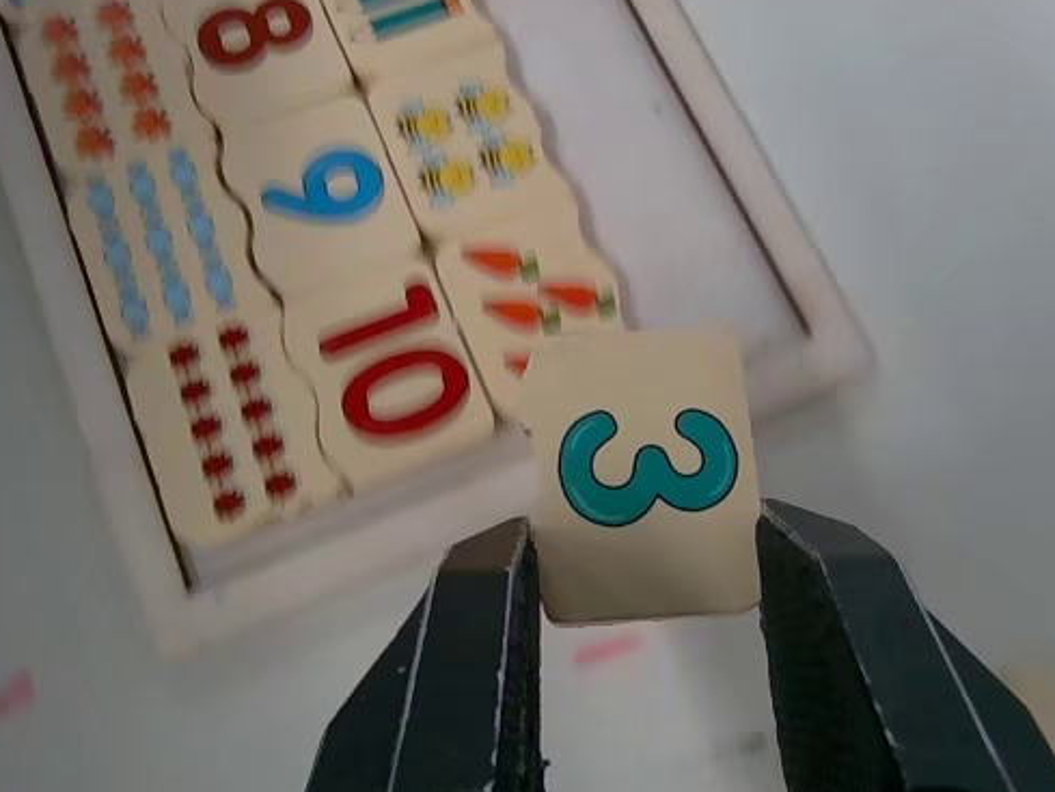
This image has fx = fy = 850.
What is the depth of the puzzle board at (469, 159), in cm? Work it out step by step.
Physical size: about 13.1 cm
Edges: (46, 318), (710, 69)
Size in pixels = sqrt((710 - 46)^2 + (318 - 69)^2) = 709 px
Depth = focal length * physical size / size in pixels = 850 * 13.1 / 709 = 15.7 cm
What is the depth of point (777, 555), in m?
0.090
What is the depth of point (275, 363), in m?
0.144
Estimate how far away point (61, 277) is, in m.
0.149
